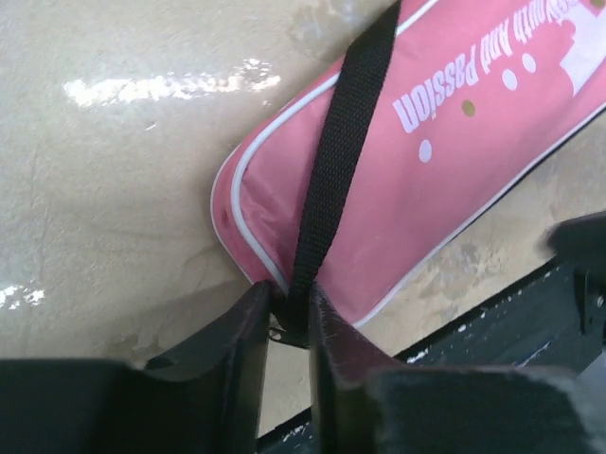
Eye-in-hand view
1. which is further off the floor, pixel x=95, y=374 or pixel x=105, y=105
Pixel x=95, y=374
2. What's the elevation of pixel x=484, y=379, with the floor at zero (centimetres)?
About 13.5 centimetres
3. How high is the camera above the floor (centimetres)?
About 15.3 centimetres
